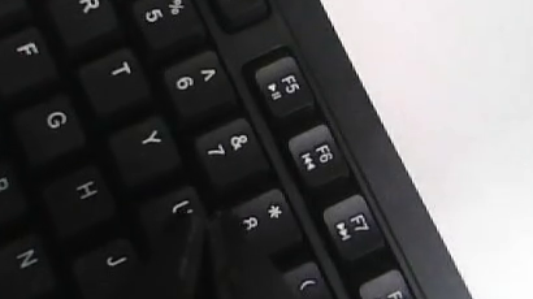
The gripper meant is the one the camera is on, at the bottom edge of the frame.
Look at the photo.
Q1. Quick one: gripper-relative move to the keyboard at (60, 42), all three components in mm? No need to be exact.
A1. From the current fingertip position, the keyboard is reached by moving 36 mm left, 34 mm up and 60 mm forward.

